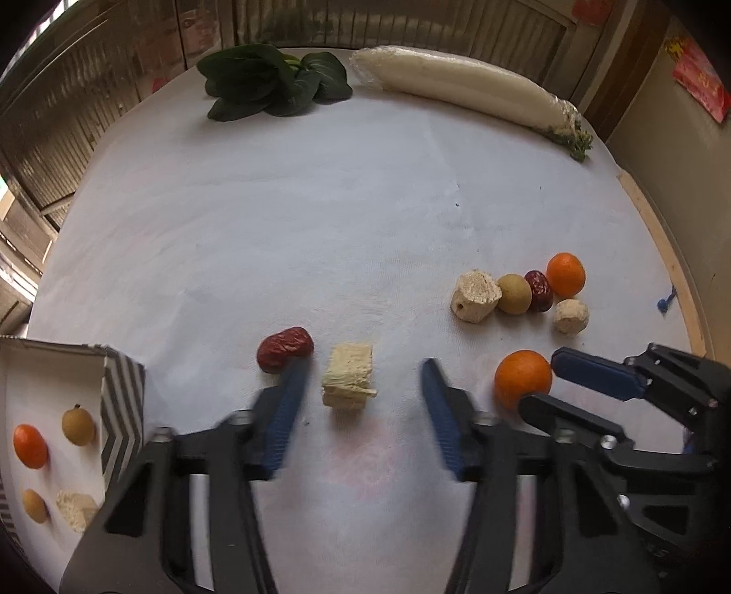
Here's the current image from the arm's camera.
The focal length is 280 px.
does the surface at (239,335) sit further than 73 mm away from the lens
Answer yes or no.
yes

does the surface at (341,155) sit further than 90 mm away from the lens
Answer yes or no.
yes

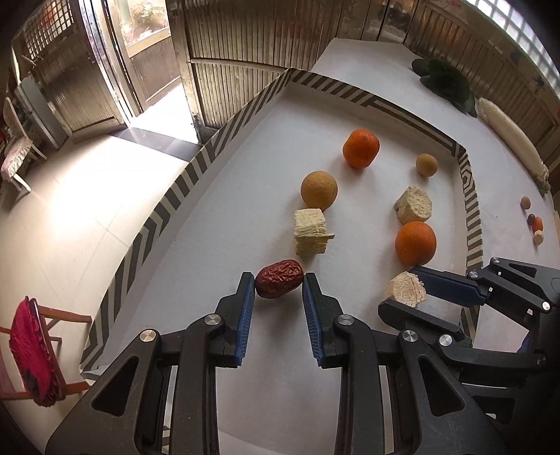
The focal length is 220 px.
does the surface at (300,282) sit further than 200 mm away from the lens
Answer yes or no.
no

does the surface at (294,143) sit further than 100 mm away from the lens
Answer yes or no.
yes

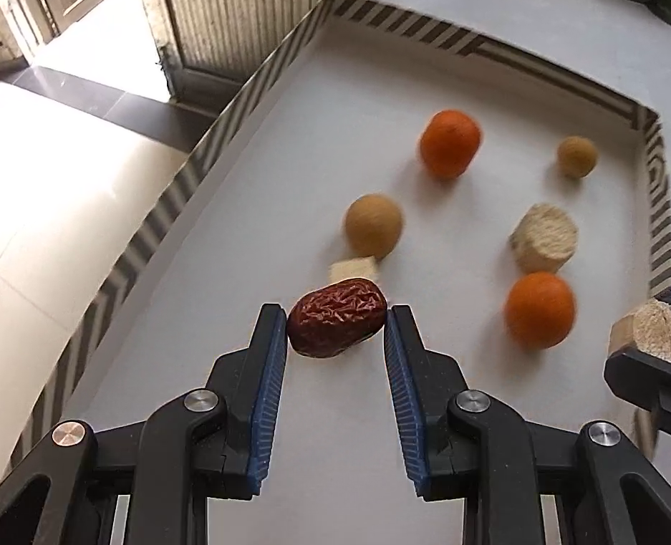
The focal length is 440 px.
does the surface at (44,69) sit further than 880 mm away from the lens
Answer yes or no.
yes

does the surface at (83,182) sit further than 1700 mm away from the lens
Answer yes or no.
no

